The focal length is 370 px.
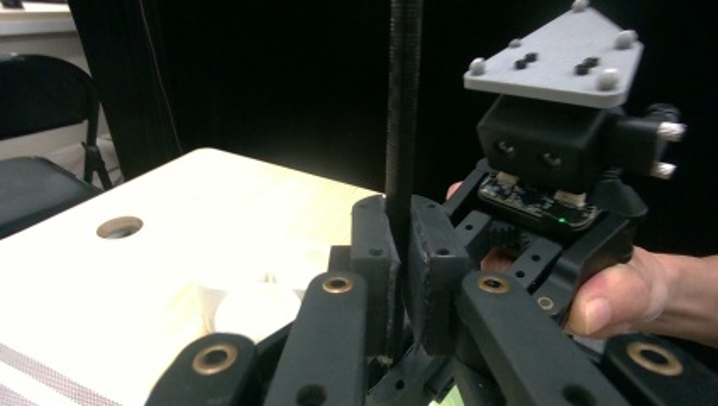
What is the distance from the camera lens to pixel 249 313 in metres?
0.301

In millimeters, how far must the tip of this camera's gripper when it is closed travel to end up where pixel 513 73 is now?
77

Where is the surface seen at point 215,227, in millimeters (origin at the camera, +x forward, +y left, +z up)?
(471, 185, -32)

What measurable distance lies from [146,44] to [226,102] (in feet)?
1.046

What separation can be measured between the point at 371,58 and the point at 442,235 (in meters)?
1.103

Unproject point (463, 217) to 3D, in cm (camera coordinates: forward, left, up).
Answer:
(17.4, -4.9, -0.7)

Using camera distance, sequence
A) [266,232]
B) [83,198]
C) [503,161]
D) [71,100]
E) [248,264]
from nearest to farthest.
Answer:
1. [503,161]
2. [248,264]
3. [266,232]
4. [71,100]
5. [83,198]

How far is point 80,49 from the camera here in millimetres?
1379

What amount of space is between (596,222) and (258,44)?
130.4cm

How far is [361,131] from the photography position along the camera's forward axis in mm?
1206

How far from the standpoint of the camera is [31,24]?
1222 mm

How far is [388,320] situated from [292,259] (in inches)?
10.93

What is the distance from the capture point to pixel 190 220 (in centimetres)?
47.7

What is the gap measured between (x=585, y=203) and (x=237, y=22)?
4.440 feet

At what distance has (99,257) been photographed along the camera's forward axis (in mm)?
401

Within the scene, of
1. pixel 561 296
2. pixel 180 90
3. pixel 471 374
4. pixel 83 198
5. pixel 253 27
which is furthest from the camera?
pixel 180 90

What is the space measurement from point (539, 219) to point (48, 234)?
0.519 metres

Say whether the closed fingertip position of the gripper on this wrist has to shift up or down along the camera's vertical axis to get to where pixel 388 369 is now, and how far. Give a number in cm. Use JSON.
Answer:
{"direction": "down", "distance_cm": 4.8}

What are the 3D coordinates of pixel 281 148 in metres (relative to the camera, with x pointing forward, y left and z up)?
(1.378, 0.292, 0.206)

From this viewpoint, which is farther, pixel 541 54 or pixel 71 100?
pixel 71 100

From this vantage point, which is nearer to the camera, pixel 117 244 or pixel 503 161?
pixel 503 161

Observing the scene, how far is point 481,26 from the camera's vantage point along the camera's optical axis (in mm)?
864

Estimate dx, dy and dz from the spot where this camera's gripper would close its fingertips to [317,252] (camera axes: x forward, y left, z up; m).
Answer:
(0.240, 0.050, -0.041)

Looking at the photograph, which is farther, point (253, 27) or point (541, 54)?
point (253, 27)

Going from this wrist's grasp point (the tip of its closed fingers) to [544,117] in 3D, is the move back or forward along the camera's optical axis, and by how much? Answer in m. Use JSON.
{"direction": "forward", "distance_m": 0.022}

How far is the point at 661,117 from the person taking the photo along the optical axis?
0.405 ft

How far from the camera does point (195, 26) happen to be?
4.294ft
